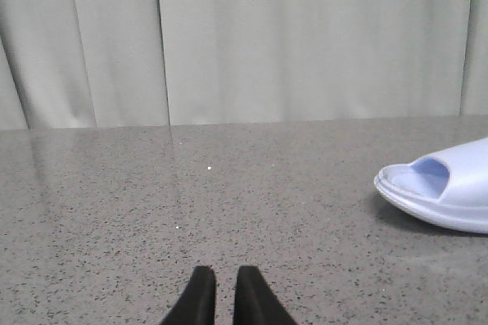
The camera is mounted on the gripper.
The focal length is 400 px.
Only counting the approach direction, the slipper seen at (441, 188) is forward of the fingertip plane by 20.5 cm.
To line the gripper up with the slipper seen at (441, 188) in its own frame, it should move 17.7 cm to the right and 4.9 cm down.
